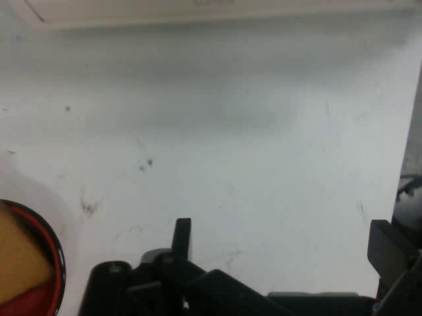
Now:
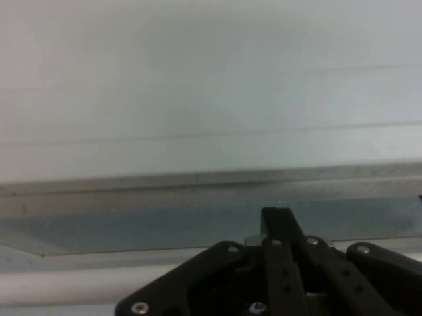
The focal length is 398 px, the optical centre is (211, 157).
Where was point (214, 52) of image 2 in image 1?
out of view
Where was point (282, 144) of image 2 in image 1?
out of view
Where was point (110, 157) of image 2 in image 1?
out of view
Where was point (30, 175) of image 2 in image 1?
out of view
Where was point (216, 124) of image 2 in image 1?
out of view
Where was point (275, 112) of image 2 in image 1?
out of view
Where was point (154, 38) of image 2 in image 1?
out of view
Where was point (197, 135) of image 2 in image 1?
out of view
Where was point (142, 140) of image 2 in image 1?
out of view
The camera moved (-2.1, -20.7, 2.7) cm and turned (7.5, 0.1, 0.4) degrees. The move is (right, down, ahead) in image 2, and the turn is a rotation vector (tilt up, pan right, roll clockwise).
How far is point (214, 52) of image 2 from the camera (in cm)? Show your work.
In image 1: out of view, so can't triangulate
Depth by eye ≈ 21.0 cm
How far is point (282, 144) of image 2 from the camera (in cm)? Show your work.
In image 1: out of view, so can't triangulate
Depth by eye ≈ 19.4 cm
